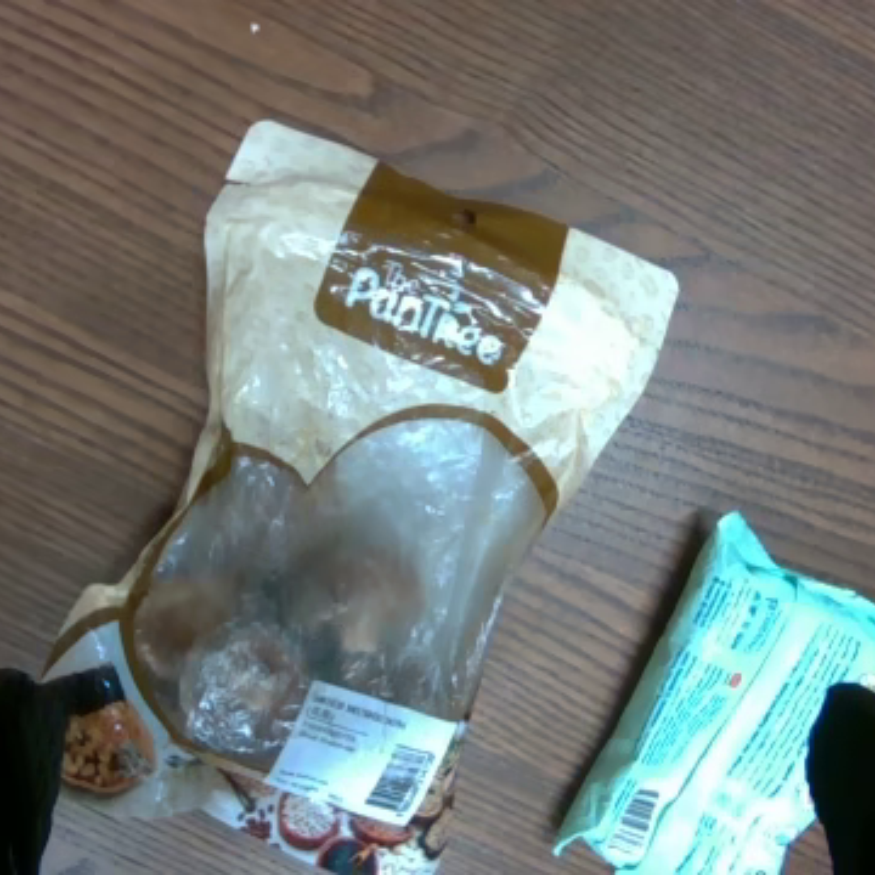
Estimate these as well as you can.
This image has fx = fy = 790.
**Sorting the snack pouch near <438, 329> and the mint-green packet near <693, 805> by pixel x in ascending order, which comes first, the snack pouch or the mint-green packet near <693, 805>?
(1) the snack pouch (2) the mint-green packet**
(1) the snack pouch

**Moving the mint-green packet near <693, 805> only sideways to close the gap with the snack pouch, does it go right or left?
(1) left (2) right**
(1) left

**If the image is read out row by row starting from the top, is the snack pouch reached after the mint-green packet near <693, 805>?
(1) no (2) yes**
(1) no

